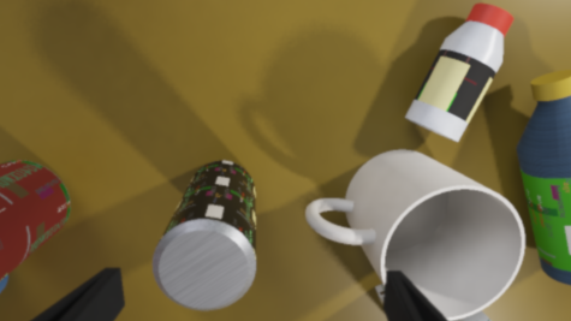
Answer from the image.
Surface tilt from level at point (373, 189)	90°
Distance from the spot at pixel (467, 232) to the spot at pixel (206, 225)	21.7 centimeters
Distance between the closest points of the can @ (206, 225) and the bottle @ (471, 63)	13.0 centimeters
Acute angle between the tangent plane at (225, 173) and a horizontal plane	90°
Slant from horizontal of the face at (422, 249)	88°
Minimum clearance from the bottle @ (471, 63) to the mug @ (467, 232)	2.0 centimeters
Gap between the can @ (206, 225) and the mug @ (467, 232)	3.6 centimeters
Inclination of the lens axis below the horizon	76°
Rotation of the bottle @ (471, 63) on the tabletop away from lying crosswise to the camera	66°
